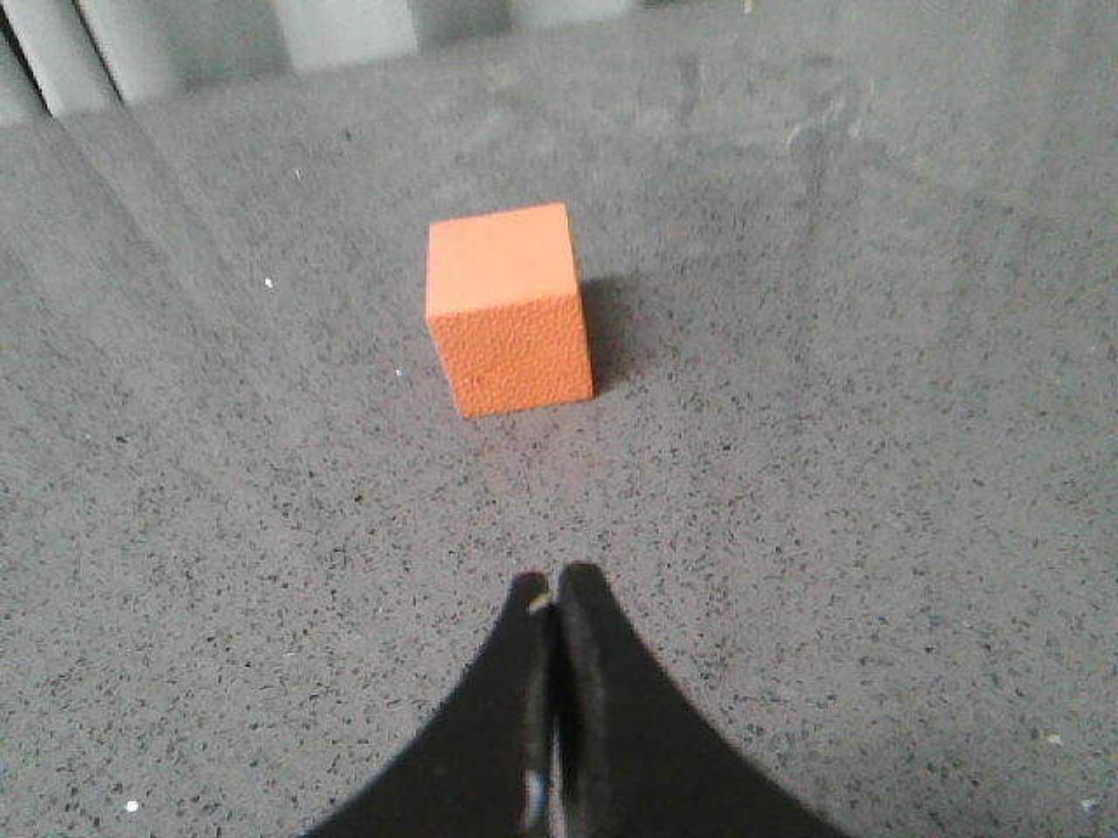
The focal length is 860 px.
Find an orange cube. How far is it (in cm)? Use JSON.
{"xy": [507, 323], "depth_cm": 33.2}
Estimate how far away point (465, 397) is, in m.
0.360
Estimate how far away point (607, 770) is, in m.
0.069
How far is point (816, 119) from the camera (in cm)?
48.9
